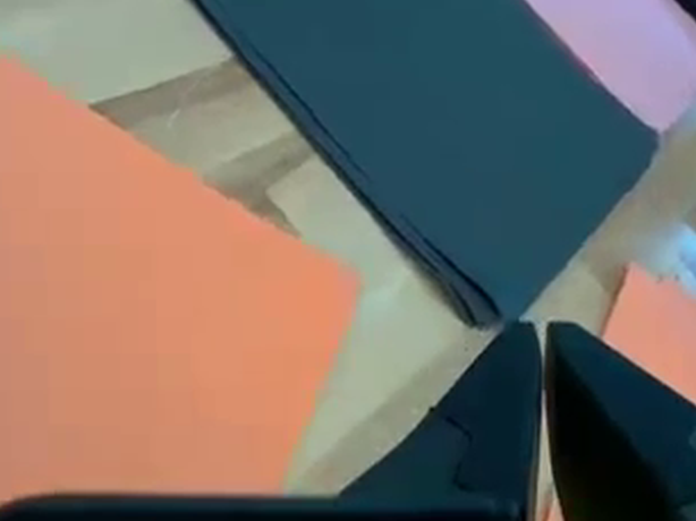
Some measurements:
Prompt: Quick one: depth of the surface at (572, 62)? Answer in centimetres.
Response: 49.2 centimetres, roughly.

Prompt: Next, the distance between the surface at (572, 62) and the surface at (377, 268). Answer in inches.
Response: roughly 10.3 inches

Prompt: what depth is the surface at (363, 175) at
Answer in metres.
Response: 0.345 metres or so.

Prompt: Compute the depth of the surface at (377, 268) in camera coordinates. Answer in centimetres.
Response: Close to 32.3 centimetres.

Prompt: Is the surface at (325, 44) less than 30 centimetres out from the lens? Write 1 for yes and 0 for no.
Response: 0

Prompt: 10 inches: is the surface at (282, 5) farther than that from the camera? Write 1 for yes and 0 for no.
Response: 1

